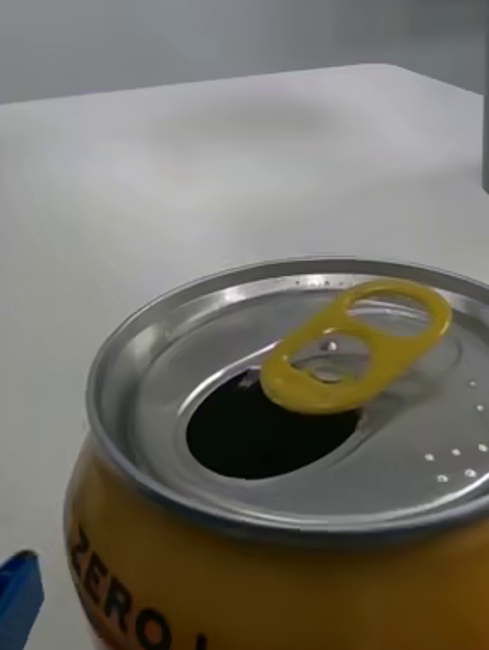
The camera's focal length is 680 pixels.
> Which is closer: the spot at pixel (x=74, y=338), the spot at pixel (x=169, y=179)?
spot at pixel (x=74, y=338)
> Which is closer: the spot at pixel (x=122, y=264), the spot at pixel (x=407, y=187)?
spot at pixel (x=122, y=264)
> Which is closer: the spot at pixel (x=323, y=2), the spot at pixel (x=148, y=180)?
spot at pixel (x=148, y=180)
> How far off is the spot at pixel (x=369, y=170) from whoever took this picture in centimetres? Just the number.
55.6
